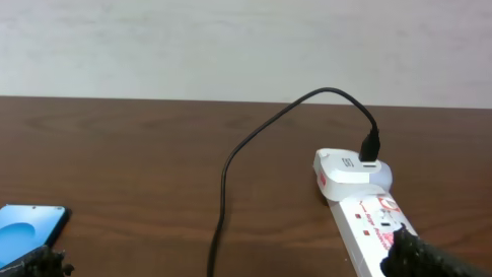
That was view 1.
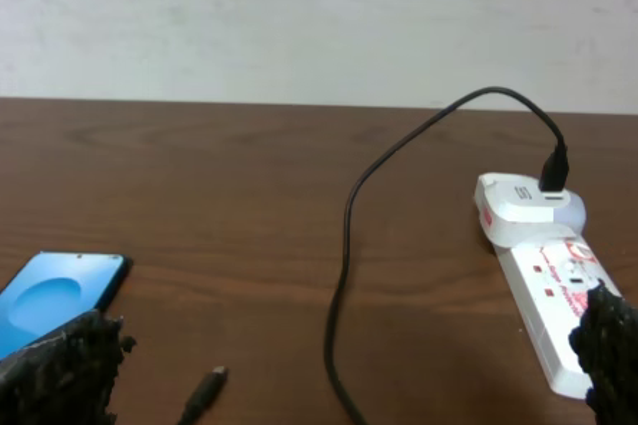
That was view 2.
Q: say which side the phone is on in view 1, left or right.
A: left
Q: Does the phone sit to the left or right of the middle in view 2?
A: left
